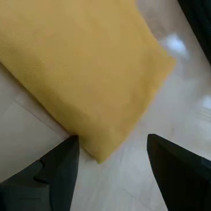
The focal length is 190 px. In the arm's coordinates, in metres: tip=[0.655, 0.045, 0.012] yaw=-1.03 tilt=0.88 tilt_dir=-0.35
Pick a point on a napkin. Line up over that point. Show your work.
Napkin: pixel (80, 70)
Spot straight below the gripper: (90, 140)
Error right in the image ≈ -0.009 m
Error up in the image ≈ 0.045 m
Image right, in the arm's axes = (cos(yaw), sin(yaw)) = (cos(-1.03), sin(-1.03)) = (0.515, -0.857)
Image up, in the arm's axes = (-sin(yaw), cos(yaw)) = (0.857, 0.515)
Move = error right · image right + error up · image up = -0.009 · (0.515, -0.857) + 0.045 · (0.857, 0.515) = (0.034, 0.031) m
Goal = tip + move = (0.655, 0.045) + (0.034, 0.031) = (0.689, 0.076) m
Distance to move = √(0.034² + 0.031²) = 0.046 m
Lined up already (within 0.02 m)? 0.046 ≥ 0.02, so no
